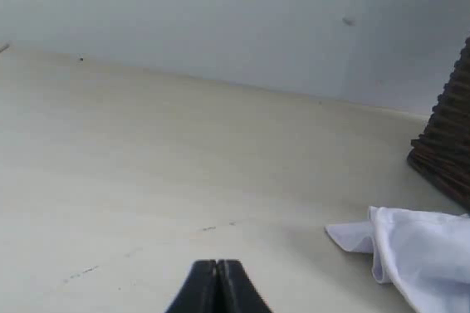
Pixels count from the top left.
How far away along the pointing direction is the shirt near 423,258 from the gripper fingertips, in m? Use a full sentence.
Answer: The gripper's remaining advance to be level with the shirt near 423,258 is 0.190 metres.
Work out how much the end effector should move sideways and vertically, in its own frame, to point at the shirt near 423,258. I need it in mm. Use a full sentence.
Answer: Move the gripper 168 millimetres to the right and 104 millimetres down.
